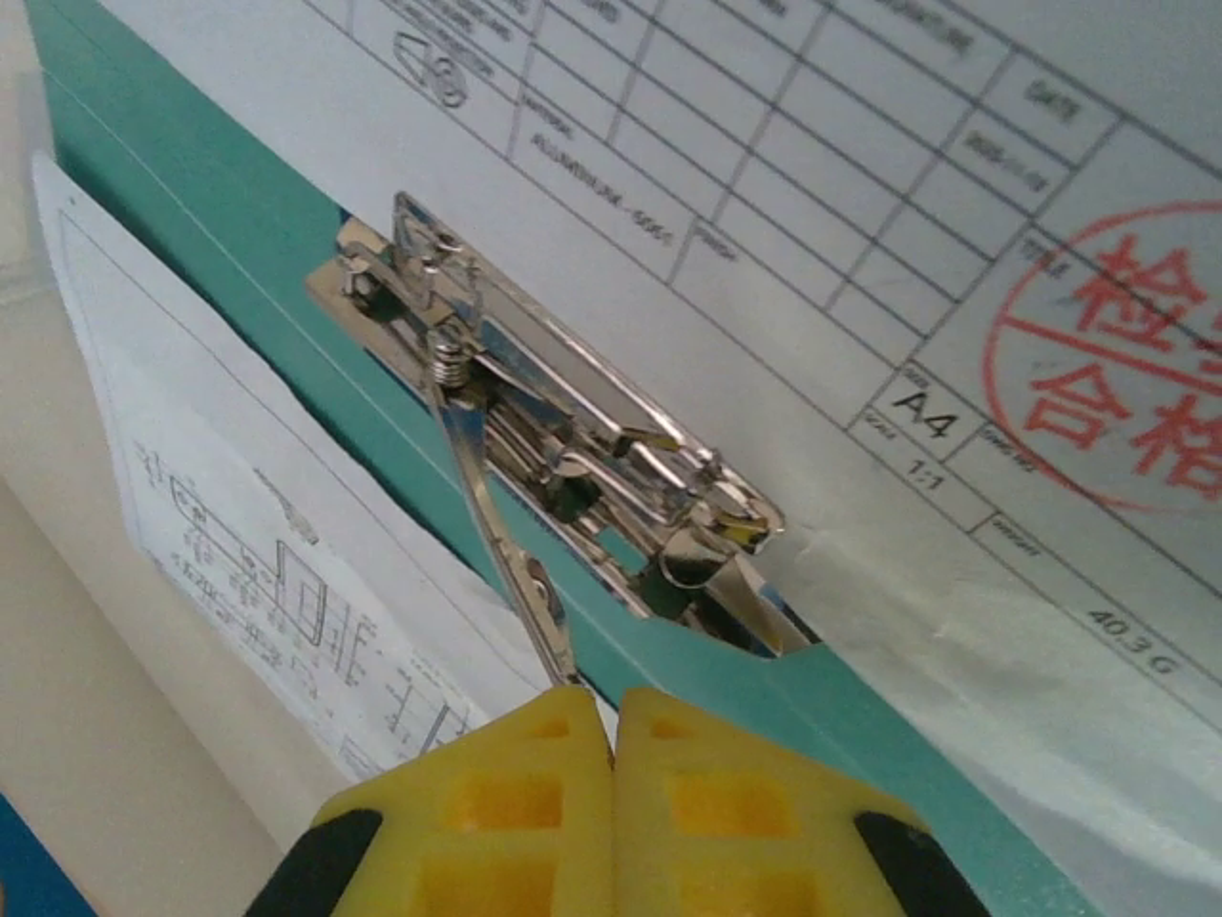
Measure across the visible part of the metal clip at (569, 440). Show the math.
True size ≈ 7.2 cm
Edges: (427, 212), (683, 623)
Size in the image = √((683 − 427)² + (623 − 212)²) = 484 px
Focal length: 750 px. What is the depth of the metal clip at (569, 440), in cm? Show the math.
Distance from the camera = focal length × true size ÷ size in the image = 750 × 7.2 ÷ 484 = 11.2 cm
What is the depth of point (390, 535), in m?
0.169
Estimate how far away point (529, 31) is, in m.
0.081
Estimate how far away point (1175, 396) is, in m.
0.060
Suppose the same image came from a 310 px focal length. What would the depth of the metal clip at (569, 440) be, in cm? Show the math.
Distance from the camera = focal length × true size ÷ size in the image = 310 × 7.2 ÷ 484 = 4.6 cm
